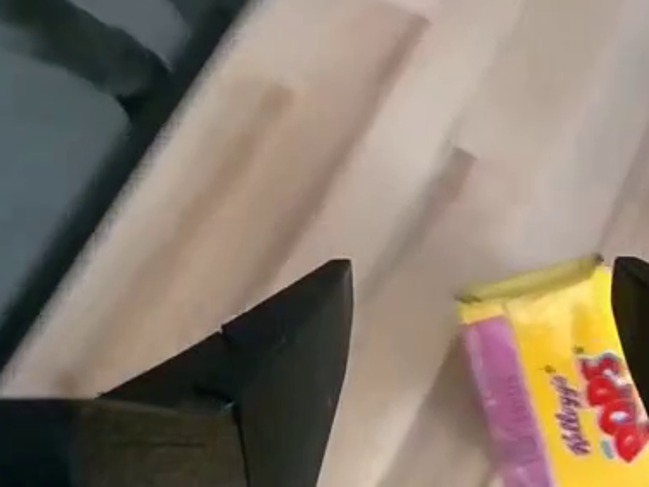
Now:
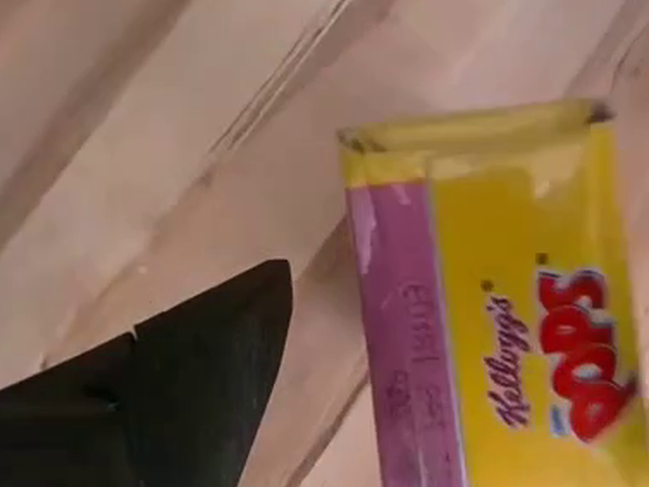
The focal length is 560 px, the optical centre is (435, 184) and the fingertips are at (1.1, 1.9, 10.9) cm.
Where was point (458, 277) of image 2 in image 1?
[531, 367]
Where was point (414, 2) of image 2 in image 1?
[477, 182]
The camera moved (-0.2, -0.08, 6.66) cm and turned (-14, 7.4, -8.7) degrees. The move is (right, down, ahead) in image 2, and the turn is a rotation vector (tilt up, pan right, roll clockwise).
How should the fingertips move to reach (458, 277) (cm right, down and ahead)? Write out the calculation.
Same point in image 1: (531, 367)
Lens distortion: small
Without the rotation = (531, 367) rotated by (14, -7.4, 8.7) degrees = (438, 229)
Disparity in y = 229 − 277 = -48 px
Pixels from centre = 229 − 184 = 45 px
Depth = (focal length × move down − pixels from centre × move ahead) ÷ disparity = (560 × (-0.08) − 45 × 6.66) ÷ (-48) = (-44.8 − 299.7) ÷ (-48) = -344.5 ÷ (-48) = 7.2 cm
Right of the camera = (x − centre x) × depth ÷ focal length = (458 − 435) × 7.2 ÷ 560 = 0.3 cm
Down from the camera = (y − centre y) × depth ÷ focal length = (277 − 184) × 7.2 ÷ 560 = 1.2 cm
From the fingertips = (right, down, depth) − fingertips = (0.3, 1.2, 7.2) − (1.1, 1.9, 10.9) = (-0.8, -0.7, -3.7) cm
Is that point where the fingertips would close? no
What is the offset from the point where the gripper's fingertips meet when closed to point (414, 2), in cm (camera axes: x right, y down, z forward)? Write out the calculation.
Same point in image 1: (477, 182)
Lens distortion: small
Without the rotation = (477, 182) rotated by (14, -7.4, 8.7) degrees = (415, 44)
Disparity in y = 44 − 2 = 42 px
Pixels from centre = 44 − 184 = -140 px
Depth = (focal length × move down − pixels from centre × move ahead) ÷ disparity = (560 × (-0.08) − (-140) × 6.66) ÷ 42 = (-44.8 − (-932.4)) ÷ 42 = 887.6 ÷ 42 = 21.1 cm
Right of the camera = (x − centre x) × depth ÷ focal length = (414 − 435) × 21.1 ÷ 560 = -0.8 cm
Down from the camera = (y − centre y) × depth ÷ focal length = (2 − 184) × 21.1 ÷ 560 = -6.9 cm
From the fingertips = (right, down, depth) − fingertips = (-0.8, -6.9, 21.1) − (1.1, 1.9, 10.9) = (-1.9, -8.8, 10.2) cm
Is that point where the fingertips would close? no
